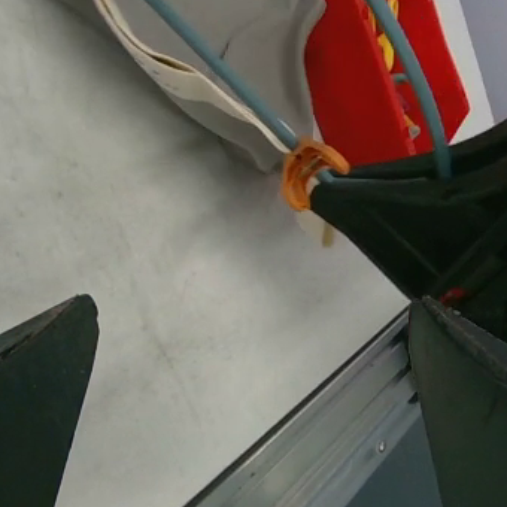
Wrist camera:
is the gripper right of the red box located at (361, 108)
(A) No
(B) Yes
A

Which way, and how far, should the hand shift sideways to be centered on the orange clip?
(A) 2.2 centimeters to the right
(B) 2.2 centimeters to the left
A

how much further forward from the gripper tips to the orange clip
(A) 13.5 centimeters
(B) 22.2 centimeters
A

